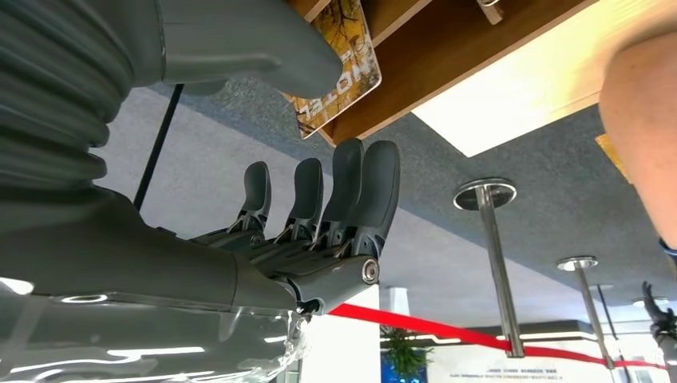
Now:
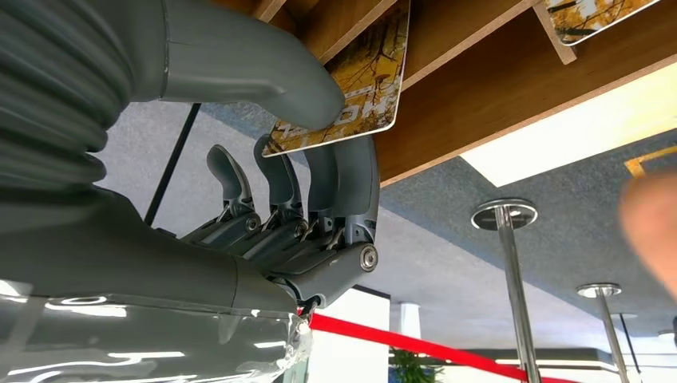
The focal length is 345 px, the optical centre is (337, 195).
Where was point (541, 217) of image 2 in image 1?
[520, 195]
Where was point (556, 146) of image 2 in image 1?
[519, 115]
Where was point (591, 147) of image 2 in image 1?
[549, 114]
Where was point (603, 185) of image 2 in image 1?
[577, 161]
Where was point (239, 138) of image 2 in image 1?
[221, 129]
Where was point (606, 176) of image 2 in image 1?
[579, 152]
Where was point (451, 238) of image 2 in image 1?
[435, 220]
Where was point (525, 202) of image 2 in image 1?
[504, 181]
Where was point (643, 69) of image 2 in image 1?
[549, 23]
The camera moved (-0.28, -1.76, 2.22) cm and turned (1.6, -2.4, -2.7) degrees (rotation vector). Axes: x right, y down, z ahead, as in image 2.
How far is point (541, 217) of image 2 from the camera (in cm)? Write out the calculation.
Match in image 1: (520, 195)
Lens distortion: small
Without the rotation = (520, 195) rotated by (-1.6, 2.4, 2.7) degrees = (539, 214)
Disparity in y = 214 - 217 = -3 px, too small to triangulate
Depth by eye ≈ 178.6 cm
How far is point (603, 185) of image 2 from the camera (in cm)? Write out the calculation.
Match in image 1: (577, 161)
Lens distortion: small
Without the rotation = (577, 161) rotated by (-1.6, 2.4, 2.7) degrees = (600, 182)
Disparity in x = 600 - 603 = -3 px, too small to triangulate
Depth by eye ≈ 149.6 cm
